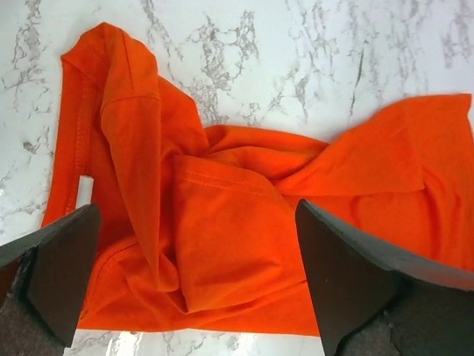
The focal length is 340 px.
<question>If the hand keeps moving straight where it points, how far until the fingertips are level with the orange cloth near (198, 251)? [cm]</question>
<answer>3.5</answer>
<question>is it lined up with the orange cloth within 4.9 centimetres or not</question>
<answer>No.</answer>
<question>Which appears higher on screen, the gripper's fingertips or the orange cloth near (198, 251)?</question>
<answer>The gripper's fingertips.</answer>
